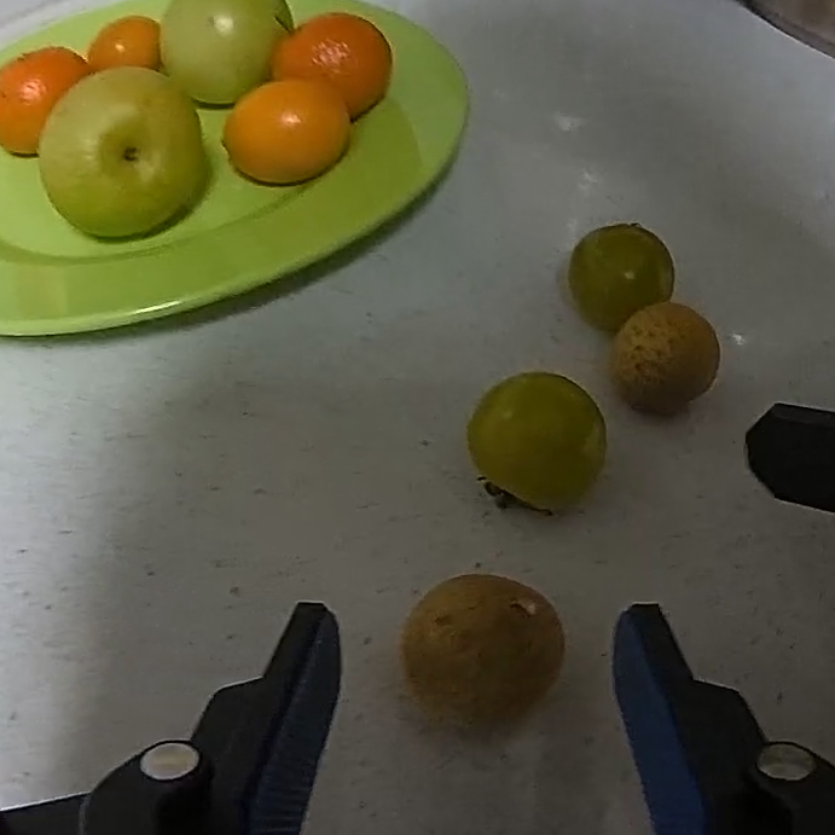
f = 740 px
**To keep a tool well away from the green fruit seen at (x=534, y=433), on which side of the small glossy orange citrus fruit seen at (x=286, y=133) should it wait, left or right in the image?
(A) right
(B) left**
(B)

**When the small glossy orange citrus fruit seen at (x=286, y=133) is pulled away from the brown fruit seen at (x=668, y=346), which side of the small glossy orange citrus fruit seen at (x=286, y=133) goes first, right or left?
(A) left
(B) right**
(A)

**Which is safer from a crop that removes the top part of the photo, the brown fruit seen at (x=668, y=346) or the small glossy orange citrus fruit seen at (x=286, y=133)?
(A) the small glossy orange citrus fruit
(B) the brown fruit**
(B)

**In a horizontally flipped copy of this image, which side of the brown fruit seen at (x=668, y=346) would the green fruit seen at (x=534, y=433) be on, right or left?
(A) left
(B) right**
(B)

